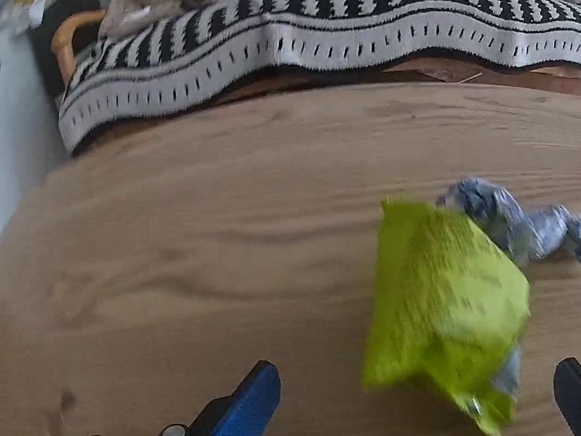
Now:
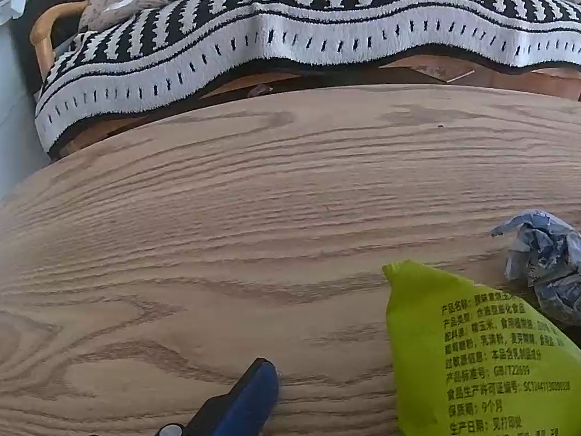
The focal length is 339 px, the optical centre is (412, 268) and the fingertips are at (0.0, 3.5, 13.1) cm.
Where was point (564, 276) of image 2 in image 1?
[497, 225]
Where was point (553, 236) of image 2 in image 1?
[482, 195]
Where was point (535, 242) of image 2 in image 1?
[468, 203]
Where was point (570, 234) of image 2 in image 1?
[497, 191]
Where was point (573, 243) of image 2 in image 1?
[500, 198]
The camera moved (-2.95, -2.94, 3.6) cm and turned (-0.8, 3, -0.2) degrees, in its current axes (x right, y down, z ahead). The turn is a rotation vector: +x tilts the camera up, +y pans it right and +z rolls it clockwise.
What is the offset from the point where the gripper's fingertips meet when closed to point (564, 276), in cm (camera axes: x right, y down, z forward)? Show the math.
Same point in image 1: (497, 225)
Lens distortion: too large to triangulate
Depth ≈ 12.4 cm
Right of the camera ≈ 6.0 cm
Down from the camera ≈ 0.3 cm
Offset = (right, down, depth) - fingertips = (6.0, 0.3, 12.4) - (0.0, 3.5, 13.1) = (6.0, -3.2, -0.7) cm
Would closing now pinch that exact spot? no
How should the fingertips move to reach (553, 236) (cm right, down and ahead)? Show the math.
Same point in image 1: (482, 195)
Lens distortion: too large to triangulate
Depth ≈ 13.0 cm
Right of the camera ≈ 5.8 cm
Down from the camera ≈ -1.3 cm
Offset = (right, down, depth) - fingertips = (5.8, -1.3, 13.0) - (0.0, 3.5, 13.1) = (5.8, -4.8, -0.1) cm
Would closing now pinch that exact spot? no
